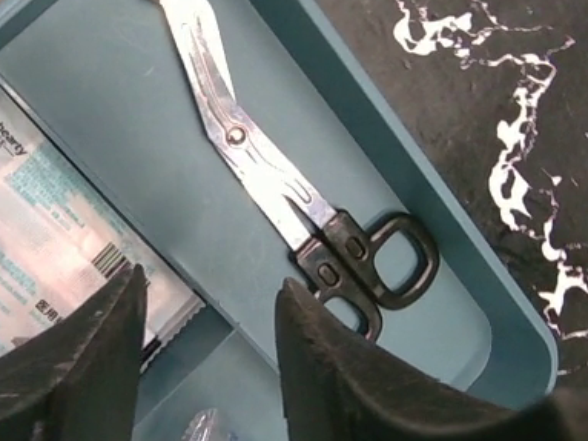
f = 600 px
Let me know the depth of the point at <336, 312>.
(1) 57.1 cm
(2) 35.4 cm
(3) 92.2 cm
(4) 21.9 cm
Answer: 4
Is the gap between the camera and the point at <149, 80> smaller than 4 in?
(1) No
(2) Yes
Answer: 1
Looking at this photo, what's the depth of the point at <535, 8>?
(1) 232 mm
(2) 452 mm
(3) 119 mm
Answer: 1
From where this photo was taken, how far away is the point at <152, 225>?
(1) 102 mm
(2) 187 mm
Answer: 2
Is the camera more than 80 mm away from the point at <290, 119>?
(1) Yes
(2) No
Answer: 1
